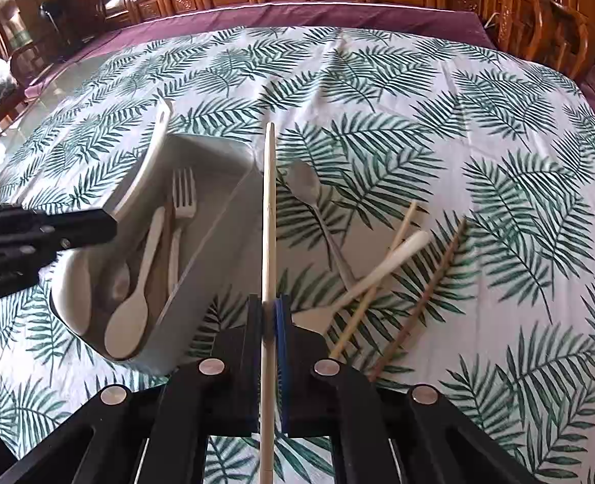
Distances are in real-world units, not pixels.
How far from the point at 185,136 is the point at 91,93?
0.45 m

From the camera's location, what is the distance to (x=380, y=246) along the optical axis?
9.93 inches

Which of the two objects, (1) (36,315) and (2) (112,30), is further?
(2) (112,30)

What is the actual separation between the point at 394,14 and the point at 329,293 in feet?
3.18

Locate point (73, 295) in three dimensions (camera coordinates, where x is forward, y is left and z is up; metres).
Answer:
(0.155, 0.135, -0.035)

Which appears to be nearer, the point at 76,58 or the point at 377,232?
the point at 377,232

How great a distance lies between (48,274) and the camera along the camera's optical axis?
0.895 ft

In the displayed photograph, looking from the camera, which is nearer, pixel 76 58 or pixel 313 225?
pixel 313 225

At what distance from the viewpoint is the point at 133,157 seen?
0.35 m

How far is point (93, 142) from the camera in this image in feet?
1.30

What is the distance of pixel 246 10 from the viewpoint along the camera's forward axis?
915mm

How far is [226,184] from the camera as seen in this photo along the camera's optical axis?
11.83 inches

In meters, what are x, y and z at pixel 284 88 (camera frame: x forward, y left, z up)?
(0.390, 0.014, 0.208)

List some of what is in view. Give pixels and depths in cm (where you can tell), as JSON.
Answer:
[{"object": "ladle", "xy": [148, 169]}, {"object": "metal spoon", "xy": [311, 189], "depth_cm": 28.3}, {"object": "pale fork", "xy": [387, 261], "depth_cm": 23.5}, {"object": "pale chopstick", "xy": [268, 210]}, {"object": "leaf-print tablecloth", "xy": [499, 149], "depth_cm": 29.5}, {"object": "tray", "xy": [214, 220]}]

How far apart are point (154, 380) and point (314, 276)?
0.15 metres

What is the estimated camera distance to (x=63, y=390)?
0.20m

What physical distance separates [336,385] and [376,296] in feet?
0.53

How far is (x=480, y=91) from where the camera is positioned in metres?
0.35
